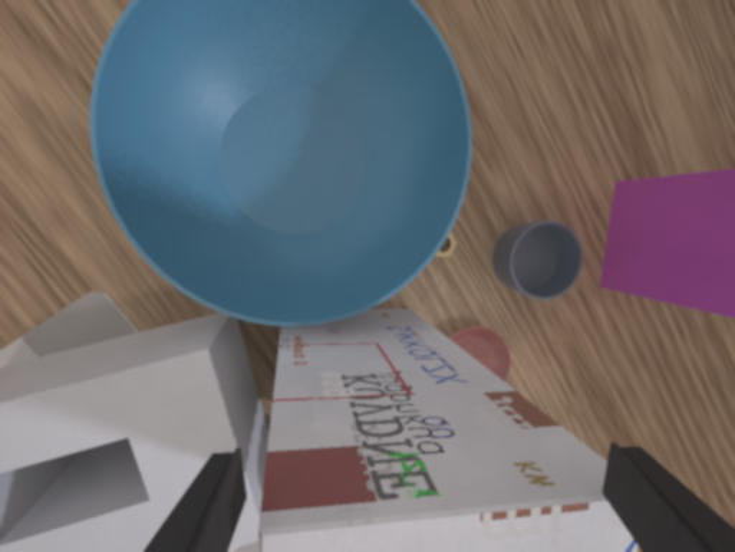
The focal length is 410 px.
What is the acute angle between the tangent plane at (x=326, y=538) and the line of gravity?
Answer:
about 90°
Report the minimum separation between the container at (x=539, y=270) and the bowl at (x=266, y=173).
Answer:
about 6 cm
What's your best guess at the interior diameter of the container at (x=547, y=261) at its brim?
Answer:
about 5 cm
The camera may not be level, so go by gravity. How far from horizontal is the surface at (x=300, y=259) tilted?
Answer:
about 40°
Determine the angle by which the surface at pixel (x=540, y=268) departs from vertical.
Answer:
about 90°
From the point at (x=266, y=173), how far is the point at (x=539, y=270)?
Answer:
about 19 cm
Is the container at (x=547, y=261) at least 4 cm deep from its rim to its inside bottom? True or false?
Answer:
false
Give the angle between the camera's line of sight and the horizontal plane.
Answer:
about 77°
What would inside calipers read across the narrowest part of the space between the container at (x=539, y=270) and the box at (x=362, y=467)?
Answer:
about 6 cm
